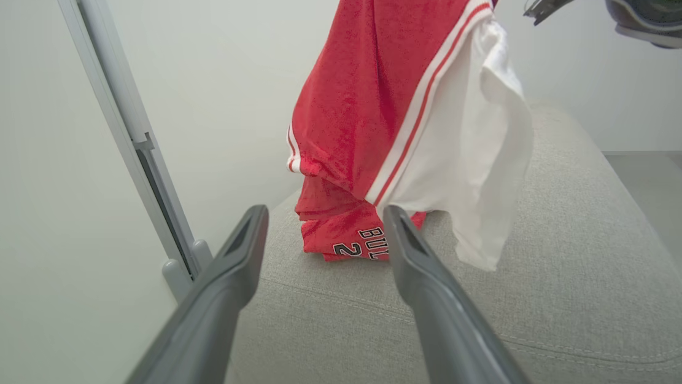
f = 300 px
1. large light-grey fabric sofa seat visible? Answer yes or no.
yes
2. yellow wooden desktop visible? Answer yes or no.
no
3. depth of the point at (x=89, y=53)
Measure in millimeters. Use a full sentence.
The z-distance from the camera to the point at (x=89, y=53) is 473 millimeters.
